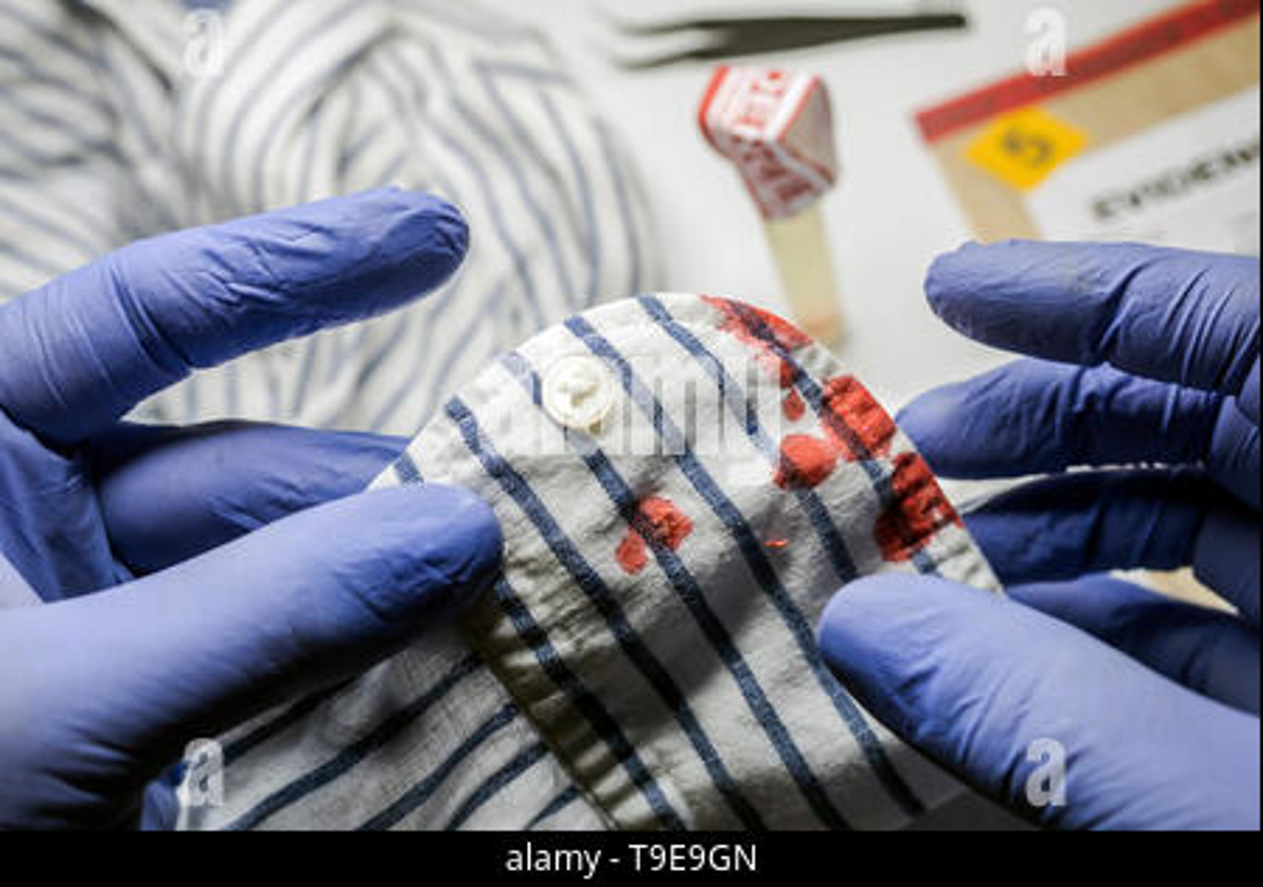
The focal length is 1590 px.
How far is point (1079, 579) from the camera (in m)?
0.433
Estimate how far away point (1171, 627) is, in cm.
40.4
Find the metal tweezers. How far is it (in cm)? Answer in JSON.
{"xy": [767, 35], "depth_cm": 53.9}
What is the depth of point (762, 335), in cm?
36.1
